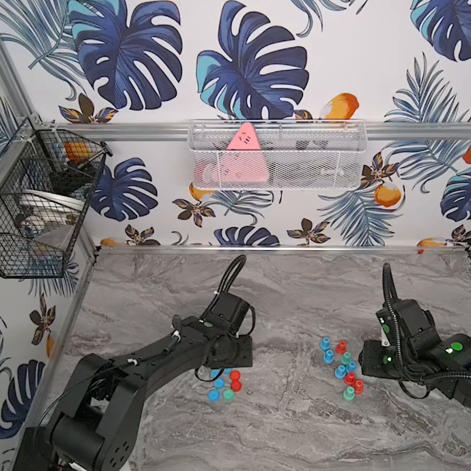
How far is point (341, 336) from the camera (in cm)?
105.6
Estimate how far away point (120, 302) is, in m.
1.123
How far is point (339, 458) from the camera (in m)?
0.857
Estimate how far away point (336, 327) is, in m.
1.070
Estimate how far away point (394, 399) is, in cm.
93.9
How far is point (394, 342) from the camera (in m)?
0.635
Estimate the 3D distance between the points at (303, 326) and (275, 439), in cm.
30.9
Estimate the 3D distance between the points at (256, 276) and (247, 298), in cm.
9.1
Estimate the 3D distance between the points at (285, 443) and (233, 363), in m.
0.211
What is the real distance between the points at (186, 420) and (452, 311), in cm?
75.2
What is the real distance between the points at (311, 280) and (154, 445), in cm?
60.4
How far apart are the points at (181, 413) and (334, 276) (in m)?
0.572
